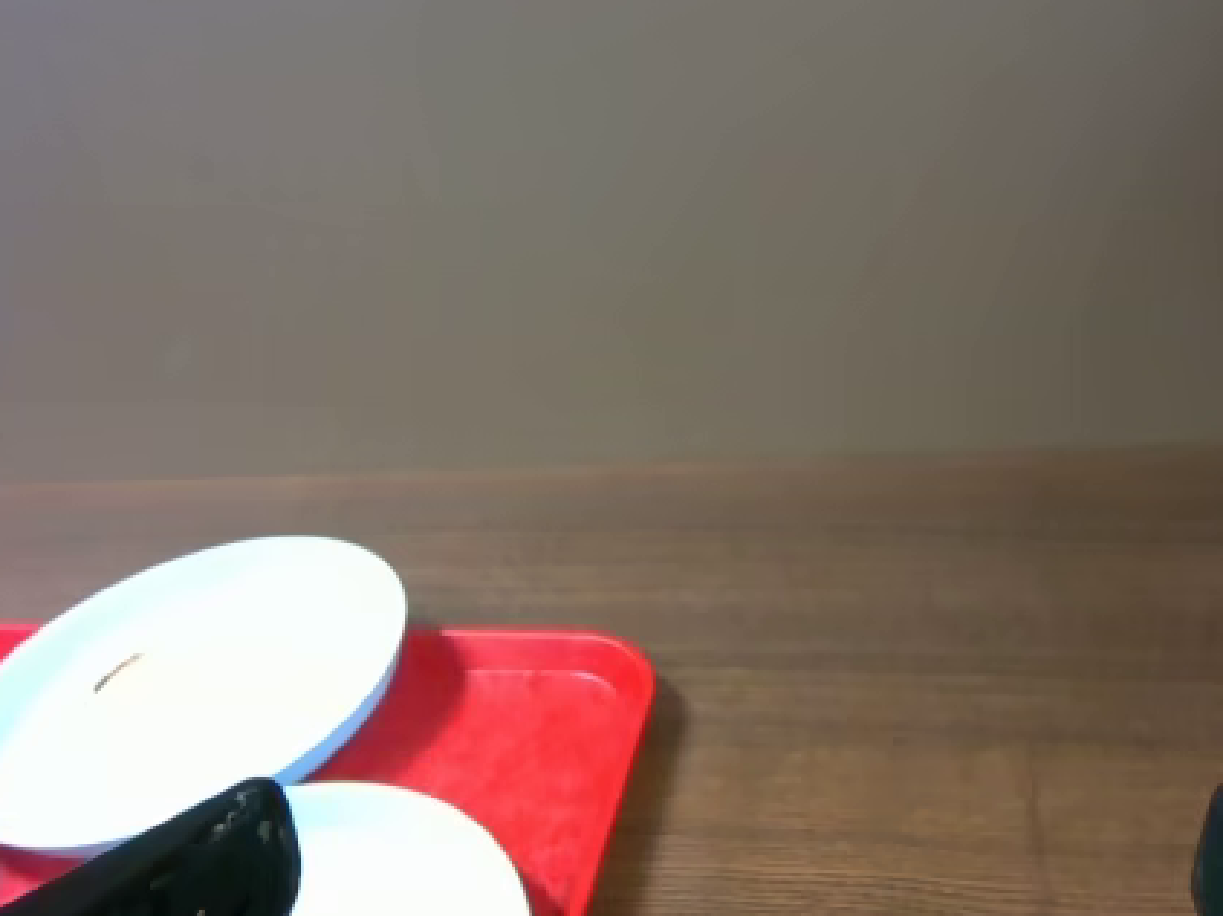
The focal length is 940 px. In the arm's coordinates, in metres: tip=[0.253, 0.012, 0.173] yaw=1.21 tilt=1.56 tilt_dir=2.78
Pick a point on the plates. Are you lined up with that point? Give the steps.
Plates: pixel (174, 683)
Spot straight below the gripper: below the picture
Error right in the picture ≈ -0.274 m
Error up in the picture ≈ 0.274 m
Picture right, in the arm's axes = (cos(yaw), sin(yaw)) = (cos(1.21), sin(1.21)) = (0.353, 0.936)
Picture up, in the arm's axes = (-sin(yaw), cos(yaw)) = (-0.936, 0.353)
Move = error right · picture right + error up · picture up = -0.274 · (0.353, 0.936) + 0.274 · (-0.936, 0.353) = (-0.353, -0.160) m
Goal = tip + move = (0.253, 0.012) + (-0.353, -0.160) = (-0.100, -0.148) m
Distance to move = √((-0.353)² + (-0.160)²) = 0.388 m
Lined up (within 0.02 m)? 0.388 ≥ 0.02, so no
